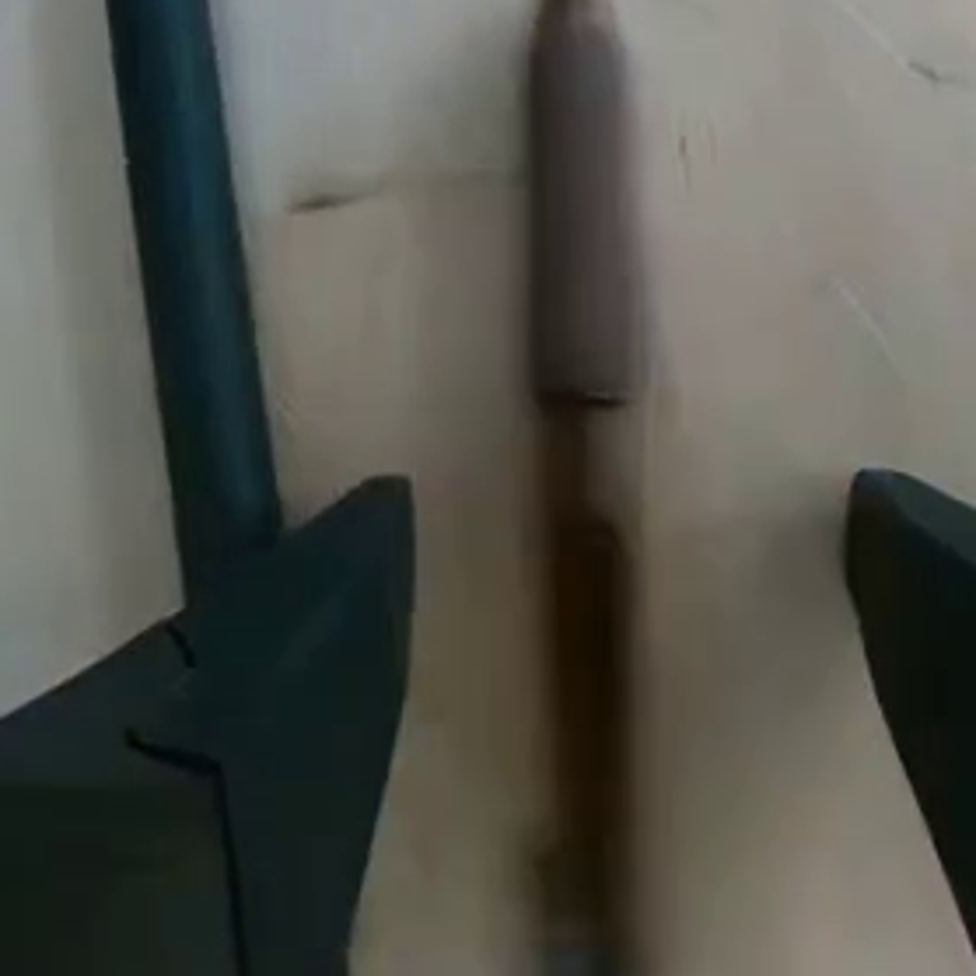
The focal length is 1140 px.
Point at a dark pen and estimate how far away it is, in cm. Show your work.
Location: (183, 208)
Opposite edges: (128, 158), (228, 144)
Size in pixels = √((228 − 128)² + (158 − 144)²) = 101 px
True size ≈ 1.0 cm
Depth = focal length × true size / size in pixels = 1140 × 1.0 / 101 = 11.3 cm
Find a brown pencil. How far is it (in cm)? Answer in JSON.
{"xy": [582, 243], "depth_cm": 11.7}
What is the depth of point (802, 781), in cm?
11.4
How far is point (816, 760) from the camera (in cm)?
11.4
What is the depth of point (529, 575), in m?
0.117
